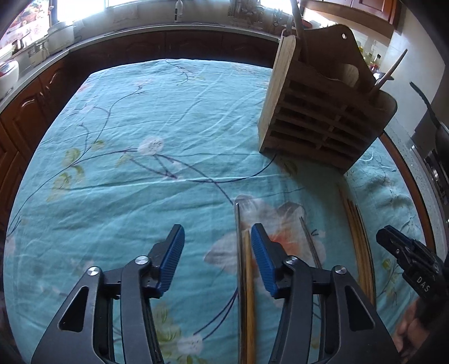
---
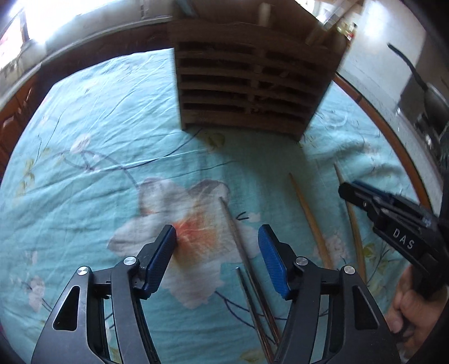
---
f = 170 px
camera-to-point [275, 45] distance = 9.5 centimeters.
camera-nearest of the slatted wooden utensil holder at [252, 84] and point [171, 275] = Point [171, 275].
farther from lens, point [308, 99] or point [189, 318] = Point [308, 99].
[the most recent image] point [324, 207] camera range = 14.2 centimeters.
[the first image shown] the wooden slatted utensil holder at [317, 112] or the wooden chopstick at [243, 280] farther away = The wooden slatted utensil holder.
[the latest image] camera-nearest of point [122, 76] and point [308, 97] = Point [308, 97].
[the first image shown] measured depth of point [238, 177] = 17.4 centimeters.
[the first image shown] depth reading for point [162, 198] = 15.0 centimeters.
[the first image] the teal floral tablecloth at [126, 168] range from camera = 16.2 centimeters.
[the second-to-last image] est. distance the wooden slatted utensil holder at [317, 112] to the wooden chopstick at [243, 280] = 16.8 centimeters.
